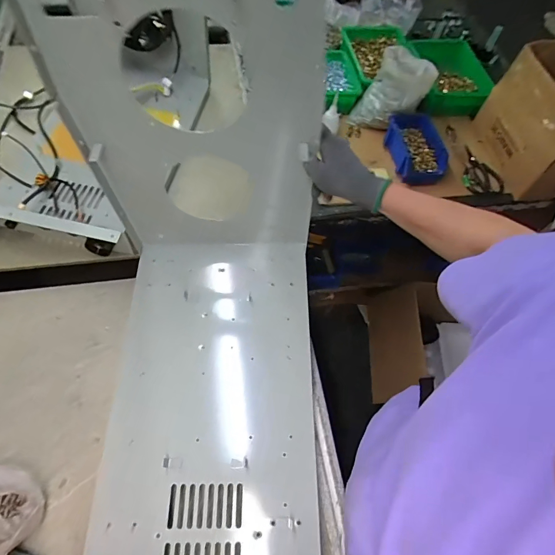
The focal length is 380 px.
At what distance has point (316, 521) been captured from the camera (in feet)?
1.745

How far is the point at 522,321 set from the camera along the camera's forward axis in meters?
0.273

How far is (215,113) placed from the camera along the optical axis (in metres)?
0.967

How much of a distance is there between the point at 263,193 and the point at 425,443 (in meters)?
0.560

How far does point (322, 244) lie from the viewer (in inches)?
48.71

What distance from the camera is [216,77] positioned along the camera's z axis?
3.018 feet

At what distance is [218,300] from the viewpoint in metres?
0.686

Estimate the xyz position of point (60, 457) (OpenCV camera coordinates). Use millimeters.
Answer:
(-332, 275, 577)

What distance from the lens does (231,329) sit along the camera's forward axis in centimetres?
66.0

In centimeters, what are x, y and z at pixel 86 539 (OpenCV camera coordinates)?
(-25.9, 35.5, 51.2)

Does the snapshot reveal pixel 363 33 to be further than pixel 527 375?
Yes

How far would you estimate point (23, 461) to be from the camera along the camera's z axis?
0.571 meters

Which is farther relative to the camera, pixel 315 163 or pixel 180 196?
pixel 180 196

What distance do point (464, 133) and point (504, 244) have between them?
74.2cm

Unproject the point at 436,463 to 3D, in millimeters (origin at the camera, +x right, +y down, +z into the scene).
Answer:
(126, 147, 298)

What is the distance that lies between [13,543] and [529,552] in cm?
60.9

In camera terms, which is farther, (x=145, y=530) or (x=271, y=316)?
(x=271, y=316)

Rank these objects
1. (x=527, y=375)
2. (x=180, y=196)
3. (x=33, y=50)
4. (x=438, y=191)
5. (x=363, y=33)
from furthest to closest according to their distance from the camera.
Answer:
(x=363, y=33) > (x=438, y=191) > (x=180, y=196) > (x=33, y=50) > (x=527, y=375)

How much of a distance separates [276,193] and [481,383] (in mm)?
566

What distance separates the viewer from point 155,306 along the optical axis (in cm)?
68.8

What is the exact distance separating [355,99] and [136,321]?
76.1 centimetres

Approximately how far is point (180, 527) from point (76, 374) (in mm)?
300

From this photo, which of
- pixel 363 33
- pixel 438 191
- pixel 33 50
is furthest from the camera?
pixel 363 33
